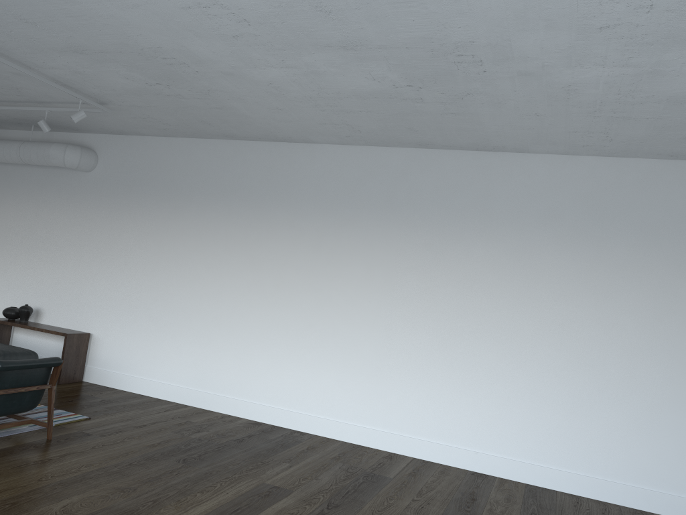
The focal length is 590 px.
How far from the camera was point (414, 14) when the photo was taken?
3.46m

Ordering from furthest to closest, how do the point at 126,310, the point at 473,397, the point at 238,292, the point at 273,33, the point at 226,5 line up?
the point at 126,310
the point at 238,292
the point at 473,397
the point at 273,33
the point at 226,5

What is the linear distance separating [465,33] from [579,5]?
0.70m

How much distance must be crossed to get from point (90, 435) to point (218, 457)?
3.90 feet

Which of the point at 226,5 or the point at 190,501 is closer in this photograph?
the point at 226,5

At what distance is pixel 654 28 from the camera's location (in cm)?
324

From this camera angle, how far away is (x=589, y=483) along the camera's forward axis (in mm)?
5515

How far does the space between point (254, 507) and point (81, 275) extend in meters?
4.85

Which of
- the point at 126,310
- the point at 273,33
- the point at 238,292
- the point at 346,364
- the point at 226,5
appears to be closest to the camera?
the point at 226,5

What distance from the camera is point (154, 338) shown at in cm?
731

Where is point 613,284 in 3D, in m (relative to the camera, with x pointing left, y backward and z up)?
(-2.57, -5.63, -0.26)

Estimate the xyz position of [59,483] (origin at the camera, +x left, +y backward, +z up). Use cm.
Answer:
(196, -409, -156)

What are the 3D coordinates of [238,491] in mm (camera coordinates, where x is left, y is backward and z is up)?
(777, -4431, -1741)

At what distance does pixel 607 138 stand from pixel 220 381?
482 cm

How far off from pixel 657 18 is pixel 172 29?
9.99 feet

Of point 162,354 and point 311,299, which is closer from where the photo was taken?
point 311,299

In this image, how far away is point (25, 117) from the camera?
24.8 ft

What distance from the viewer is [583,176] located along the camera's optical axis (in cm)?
582

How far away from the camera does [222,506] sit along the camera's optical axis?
4.09 m

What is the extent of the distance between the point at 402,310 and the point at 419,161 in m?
1.62

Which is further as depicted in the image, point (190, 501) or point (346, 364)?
point (346, 364)

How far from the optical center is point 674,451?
5325mm

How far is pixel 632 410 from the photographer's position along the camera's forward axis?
547 cm
